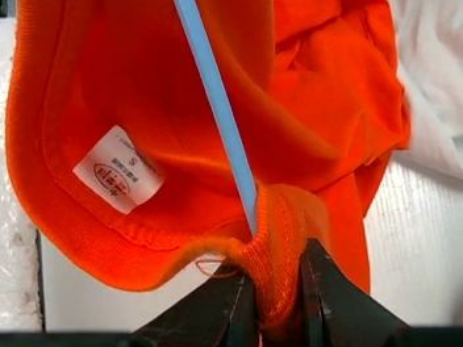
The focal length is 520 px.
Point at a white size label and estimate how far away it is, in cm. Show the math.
Location: (116, 171)
Edge pixels: (93, 146), (146, 199)
Span in the image = √((146 − 93)² + (199 − 146)²) = 75 px
Physical span ≈ 2.5 cm
Distance from the camera = focal length × physical span / span in the image = 520 × 2.5 / 75 = 17.3 cm
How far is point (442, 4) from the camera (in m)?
0.433
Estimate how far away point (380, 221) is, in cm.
42.4
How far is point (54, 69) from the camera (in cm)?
13.7
